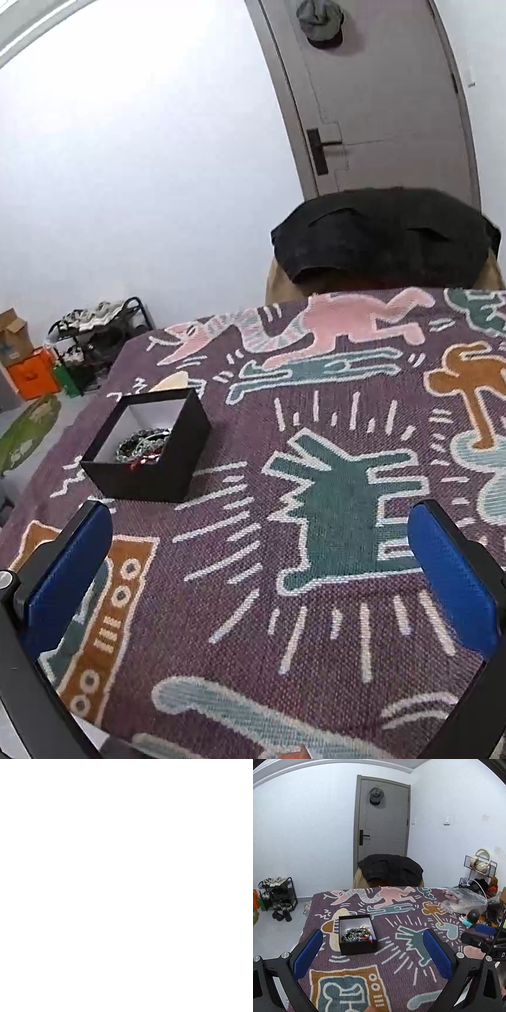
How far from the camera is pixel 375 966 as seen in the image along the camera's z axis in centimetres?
26.6

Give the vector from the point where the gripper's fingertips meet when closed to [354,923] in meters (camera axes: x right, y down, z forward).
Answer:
(-0.076, 0.083, 0.260)

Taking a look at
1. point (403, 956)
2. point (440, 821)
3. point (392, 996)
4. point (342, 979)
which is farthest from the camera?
point (440, 821)

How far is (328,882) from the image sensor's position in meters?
1.782

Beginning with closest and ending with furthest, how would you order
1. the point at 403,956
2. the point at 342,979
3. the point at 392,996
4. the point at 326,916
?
the point at 392,996, the point at 342,979, the point at 403,956, the point at 326,916

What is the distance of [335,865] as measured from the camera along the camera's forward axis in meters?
1.718

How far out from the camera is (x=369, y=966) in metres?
0.264

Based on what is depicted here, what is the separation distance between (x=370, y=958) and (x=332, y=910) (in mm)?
281

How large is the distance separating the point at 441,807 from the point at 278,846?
2.280m

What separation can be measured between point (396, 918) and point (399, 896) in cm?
19.2

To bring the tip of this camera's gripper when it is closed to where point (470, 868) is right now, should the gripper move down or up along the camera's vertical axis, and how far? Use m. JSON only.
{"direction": "up", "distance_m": 0.200}

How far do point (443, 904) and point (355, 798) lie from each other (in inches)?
68.13

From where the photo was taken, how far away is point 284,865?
142.1 cm

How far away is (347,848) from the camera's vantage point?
1.677 metres

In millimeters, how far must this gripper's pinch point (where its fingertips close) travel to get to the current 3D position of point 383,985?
211

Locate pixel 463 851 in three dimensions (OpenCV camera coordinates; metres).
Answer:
(0.806, -0.340, 0.908)

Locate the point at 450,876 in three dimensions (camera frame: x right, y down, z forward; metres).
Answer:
(0.757, -0.103, 1.107)

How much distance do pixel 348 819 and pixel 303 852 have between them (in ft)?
2.646

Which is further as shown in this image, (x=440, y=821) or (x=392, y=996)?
(x=440, y=821)

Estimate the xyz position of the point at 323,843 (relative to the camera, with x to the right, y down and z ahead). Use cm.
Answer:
(-79.9, -62.8, 152.7)

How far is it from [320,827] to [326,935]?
161.1cm

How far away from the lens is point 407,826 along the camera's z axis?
179.5 centimetres

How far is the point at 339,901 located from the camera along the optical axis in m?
0.551

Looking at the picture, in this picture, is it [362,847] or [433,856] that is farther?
[362,847]

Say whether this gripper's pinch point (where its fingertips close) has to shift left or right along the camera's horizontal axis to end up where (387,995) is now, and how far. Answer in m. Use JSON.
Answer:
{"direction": "right", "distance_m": 0.032}

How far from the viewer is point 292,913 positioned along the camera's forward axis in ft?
4.707

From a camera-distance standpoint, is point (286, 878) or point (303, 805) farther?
point (286, 878)
